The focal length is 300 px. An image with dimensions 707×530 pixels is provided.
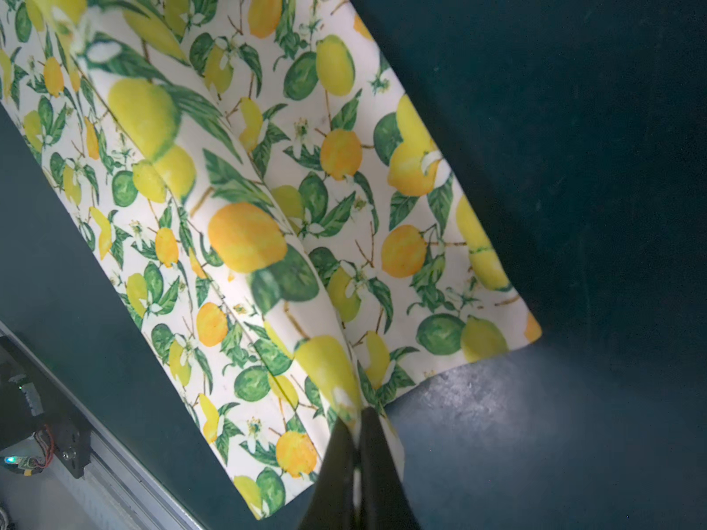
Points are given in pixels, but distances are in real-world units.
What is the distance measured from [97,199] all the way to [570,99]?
0.279m

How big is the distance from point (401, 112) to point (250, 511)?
0.269 meters

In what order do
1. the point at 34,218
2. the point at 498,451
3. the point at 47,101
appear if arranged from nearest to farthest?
the point at 498,451 < the point at 47,101 < the point at 34,218

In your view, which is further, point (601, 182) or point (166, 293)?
point (166, 293)

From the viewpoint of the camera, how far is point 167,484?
0.885 feet

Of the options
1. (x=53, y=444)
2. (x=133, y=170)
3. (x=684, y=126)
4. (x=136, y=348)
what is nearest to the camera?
(x=684, y=126)

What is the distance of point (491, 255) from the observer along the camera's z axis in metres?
0.123

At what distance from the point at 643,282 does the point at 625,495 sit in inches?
3.17

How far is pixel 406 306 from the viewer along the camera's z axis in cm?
14.0

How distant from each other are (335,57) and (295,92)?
0.079 ft

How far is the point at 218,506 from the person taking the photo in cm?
24.1

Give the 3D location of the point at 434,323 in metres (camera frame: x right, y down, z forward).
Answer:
(0.037, 0.025, 0.136)

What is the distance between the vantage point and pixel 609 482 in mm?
121

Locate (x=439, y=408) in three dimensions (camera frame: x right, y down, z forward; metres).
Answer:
(0.042, 0.066, 0.147)

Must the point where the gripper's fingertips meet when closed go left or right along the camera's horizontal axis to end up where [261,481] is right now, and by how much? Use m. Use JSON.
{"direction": "left", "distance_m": 0.057}

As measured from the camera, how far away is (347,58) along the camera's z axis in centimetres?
13.1

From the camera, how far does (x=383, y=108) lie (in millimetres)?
129

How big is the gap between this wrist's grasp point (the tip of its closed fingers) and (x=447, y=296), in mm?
66

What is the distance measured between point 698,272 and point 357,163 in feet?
0.422

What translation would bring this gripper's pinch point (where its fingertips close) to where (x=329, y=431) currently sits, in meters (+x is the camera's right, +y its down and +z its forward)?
(-0.011, 0.032, 0.060)

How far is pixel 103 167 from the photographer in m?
0.199

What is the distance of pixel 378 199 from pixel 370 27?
0.072 metres

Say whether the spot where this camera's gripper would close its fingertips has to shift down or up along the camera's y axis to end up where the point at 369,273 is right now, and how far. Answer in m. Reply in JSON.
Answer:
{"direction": "up", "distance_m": 0.045}

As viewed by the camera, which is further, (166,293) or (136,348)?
(136,348)

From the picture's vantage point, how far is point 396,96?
0.414 feet

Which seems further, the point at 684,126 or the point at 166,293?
the point at 166,293

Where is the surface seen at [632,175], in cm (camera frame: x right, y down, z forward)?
(9.7, -2.9, 10.3)
